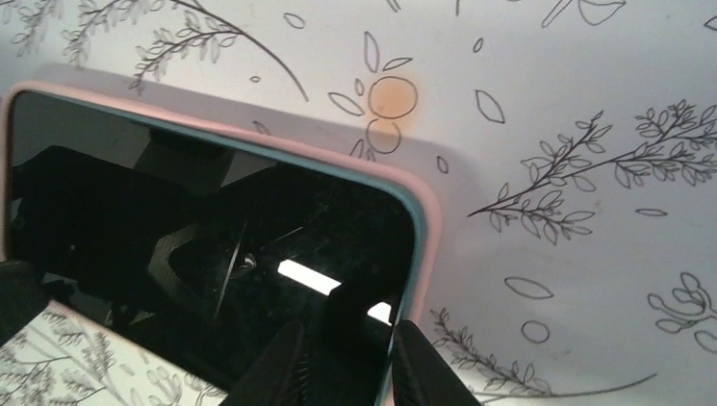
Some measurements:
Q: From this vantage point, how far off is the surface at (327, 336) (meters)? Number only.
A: 0.116
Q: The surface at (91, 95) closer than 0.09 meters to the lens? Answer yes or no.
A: No.
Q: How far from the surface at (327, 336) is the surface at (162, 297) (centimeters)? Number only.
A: 5.9
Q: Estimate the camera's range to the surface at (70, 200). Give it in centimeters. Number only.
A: 13.8
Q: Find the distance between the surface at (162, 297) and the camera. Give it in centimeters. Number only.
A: 13.3
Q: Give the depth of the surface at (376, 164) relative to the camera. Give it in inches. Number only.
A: 4.4
